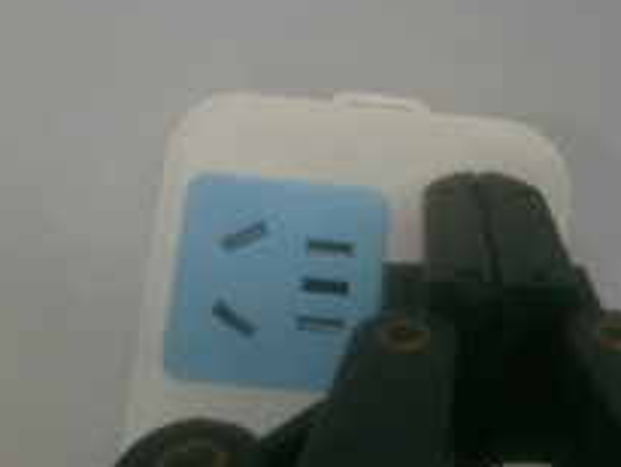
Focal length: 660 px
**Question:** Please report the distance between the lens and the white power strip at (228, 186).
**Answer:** That's 115 millimetres.

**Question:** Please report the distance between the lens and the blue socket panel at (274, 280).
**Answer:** That's 113 millimetres.

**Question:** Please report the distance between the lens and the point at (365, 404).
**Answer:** That's 63 millimetres.

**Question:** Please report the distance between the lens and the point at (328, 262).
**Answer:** That's 112 millimetres.

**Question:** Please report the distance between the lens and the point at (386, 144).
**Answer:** That's 113 millimetres.

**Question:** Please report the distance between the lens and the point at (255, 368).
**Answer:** That's 112 millimetres.

